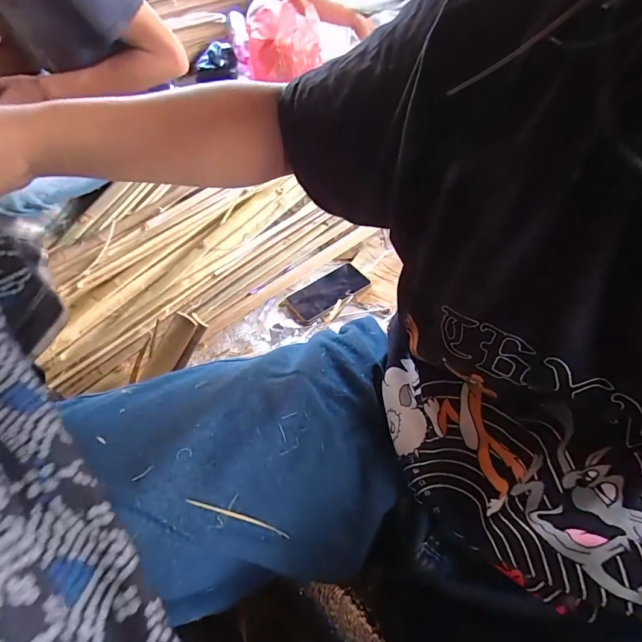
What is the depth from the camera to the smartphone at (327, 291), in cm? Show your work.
Edge pixels: (291, 314), (360, 271)
Actual span parallel to the image plane ≈ 15.8 cm
Apparent span = √((360 - 291)² + (314 - 271)²) = 81 px
Focal length ≈ 380 px
Depth = focal length × actual span / apparent span = 380 × 15.8 / 81 = 74.1 cm
